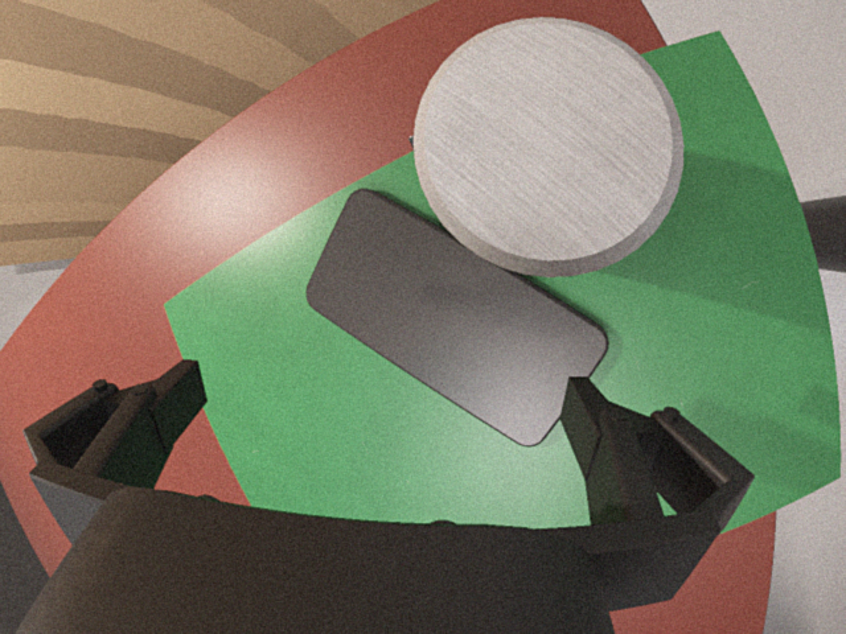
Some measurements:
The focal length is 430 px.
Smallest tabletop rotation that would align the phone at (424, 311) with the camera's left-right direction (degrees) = 29
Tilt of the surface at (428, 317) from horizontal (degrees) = 0
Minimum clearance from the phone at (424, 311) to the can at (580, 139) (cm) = 1.0
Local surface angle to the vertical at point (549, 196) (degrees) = 90
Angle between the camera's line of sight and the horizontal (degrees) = 70
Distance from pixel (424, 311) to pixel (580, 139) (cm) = 14.7
